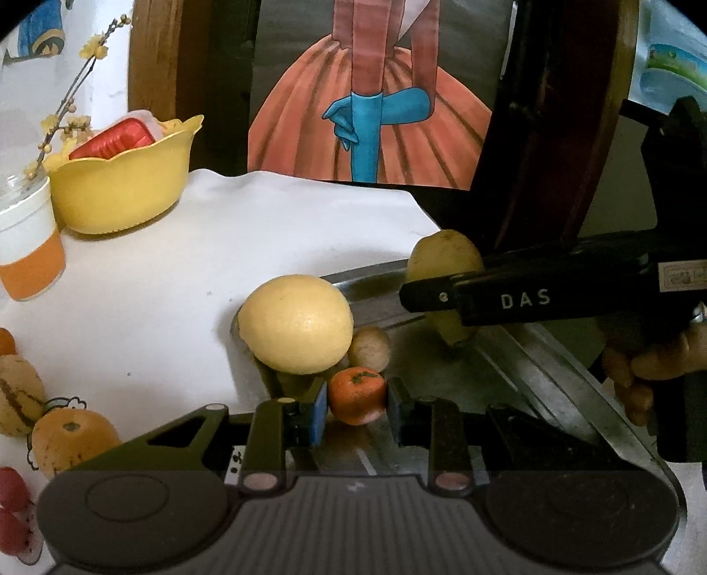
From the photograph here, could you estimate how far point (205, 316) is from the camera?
0.215 meters

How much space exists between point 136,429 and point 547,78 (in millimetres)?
1035

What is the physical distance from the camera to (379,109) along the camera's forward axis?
63.7 centimetres

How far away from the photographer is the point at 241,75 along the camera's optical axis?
0.509m

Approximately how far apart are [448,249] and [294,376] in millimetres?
117

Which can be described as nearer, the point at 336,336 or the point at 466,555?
the point at 466,555

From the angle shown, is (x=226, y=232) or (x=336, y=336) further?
(x=226, y=232)

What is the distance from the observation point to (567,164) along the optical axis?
0.623m

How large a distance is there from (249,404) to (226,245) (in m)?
0.177

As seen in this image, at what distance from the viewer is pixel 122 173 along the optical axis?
0.224 metres

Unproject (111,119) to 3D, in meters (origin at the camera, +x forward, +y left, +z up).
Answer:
(0.326, 0.368, 0.281)

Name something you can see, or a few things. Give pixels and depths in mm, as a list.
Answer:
- yellow lemon (297,324): 161 mm
- metal tray (522,376): 201 mm
- small mandarin (357,395): 140 mm

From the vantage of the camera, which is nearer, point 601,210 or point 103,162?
point 103,162

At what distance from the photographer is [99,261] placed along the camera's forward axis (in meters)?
0.244

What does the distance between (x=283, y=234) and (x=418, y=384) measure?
208mm

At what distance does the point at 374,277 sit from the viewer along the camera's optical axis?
25.2 cm

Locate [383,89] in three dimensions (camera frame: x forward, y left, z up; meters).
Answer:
(0.607, -0.059, 0.478)

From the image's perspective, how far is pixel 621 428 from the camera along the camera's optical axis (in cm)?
15.4
